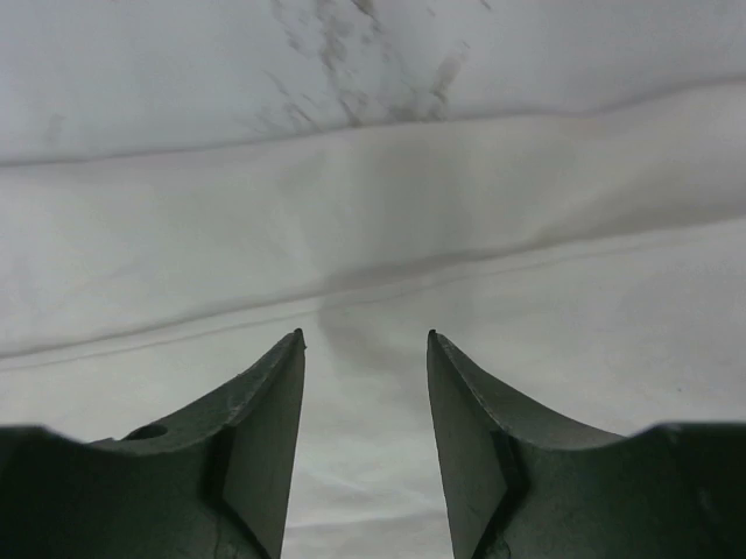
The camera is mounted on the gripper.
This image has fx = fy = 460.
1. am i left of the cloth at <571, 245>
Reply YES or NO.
YES
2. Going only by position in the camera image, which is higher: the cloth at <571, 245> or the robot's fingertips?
the cloth at <571, 245>
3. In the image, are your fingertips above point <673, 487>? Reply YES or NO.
YES
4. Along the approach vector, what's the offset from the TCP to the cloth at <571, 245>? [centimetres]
3.3 centimetres
